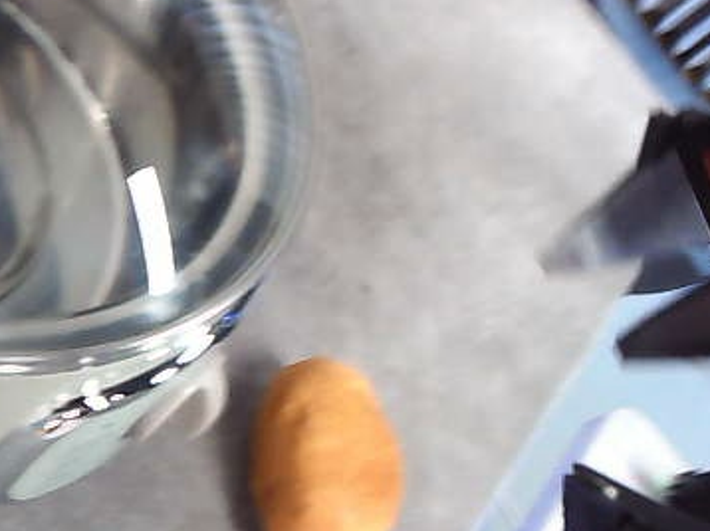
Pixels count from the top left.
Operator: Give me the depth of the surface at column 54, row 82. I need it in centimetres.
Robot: 35.2 cm
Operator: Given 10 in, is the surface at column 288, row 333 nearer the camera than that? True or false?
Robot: false
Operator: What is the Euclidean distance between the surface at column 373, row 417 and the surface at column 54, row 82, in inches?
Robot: 7.7 in
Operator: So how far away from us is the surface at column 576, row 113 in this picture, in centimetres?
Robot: 74.8 cm
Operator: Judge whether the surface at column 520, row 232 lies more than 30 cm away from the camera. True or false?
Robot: true
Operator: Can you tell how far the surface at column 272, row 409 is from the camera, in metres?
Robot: 0.384 m
